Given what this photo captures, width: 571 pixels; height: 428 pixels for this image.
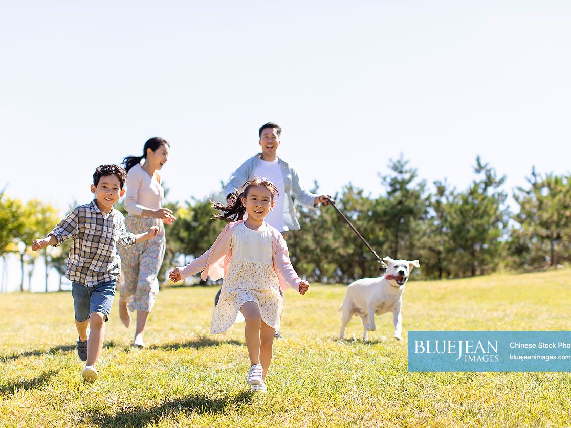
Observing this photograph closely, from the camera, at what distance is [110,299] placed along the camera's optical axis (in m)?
4.89

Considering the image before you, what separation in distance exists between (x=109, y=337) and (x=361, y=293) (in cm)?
359

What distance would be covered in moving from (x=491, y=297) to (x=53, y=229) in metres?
15.3

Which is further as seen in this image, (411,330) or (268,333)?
(411,330)

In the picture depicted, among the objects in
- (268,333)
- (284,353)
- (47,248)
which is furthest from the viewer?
(47,248)

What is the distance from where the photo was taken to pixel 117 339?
6.97 meters

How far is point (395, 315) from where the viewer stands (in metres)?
6.62

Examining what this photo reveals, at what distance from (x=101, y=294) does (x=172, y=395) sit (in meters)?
1.31

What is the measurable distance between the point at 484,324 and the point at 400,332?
9.19 feet

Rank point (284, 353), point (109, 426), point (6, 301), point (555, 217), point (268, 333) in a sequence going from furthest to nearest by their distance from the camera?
1. point (555, 217)
2. point (6, 301)
3. point (284, 353)
4. point (268, 333)
5. point (109, 426)

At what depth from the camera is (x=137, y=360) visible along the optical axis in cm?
532

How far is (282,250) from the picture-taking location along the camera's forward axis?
4326 millimetres

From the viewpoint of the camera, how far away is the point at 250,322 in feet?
13.2

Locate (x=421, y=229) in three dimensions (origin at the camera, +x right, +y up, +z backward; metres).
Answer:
(8.35, -0.98, -31.41)

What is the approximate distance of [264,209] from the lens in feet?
14.1

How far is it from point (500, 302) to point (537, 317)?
200 inches

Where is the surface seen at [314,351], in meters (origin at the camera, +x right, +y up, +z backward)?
(0.32, -1.52, -5.66)

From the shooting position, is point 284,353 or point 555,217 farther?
point 555,217

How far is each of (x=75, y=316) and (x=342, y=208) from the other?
29.3 metres

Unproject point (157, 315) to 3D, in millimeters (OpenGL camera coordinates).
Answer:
(-2805, -2229, -11399)

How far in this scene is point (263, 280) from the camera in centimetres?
426

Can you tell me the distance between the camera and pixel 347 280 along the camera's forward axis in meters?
35.0

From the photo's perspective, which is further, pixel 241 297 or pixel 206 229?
pixel 206 229
